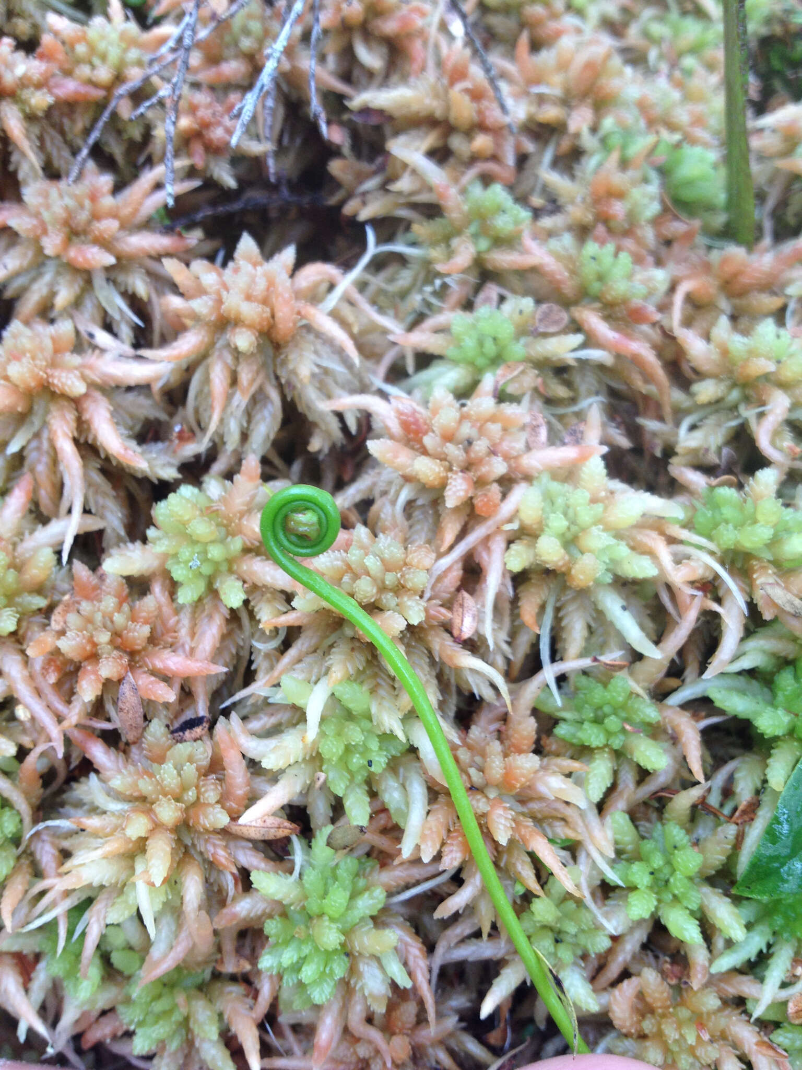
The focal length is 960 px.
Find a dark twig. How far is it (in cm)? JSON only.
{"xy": [248, 207], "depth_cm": 10.9}
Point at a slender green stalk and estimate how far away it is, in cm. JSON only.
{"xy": [415, 690], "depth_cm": 8.3}
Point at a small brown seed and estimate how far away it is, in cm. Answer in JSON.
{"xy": [129, 709], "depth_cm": 9.2}
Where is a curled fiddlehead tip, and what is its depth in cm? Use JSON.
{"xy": [299, 521], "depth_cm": 8.6}
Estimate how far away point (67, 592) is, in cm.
9.7
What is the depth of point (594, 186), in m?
0.105
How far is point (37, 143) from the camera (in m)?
0.103
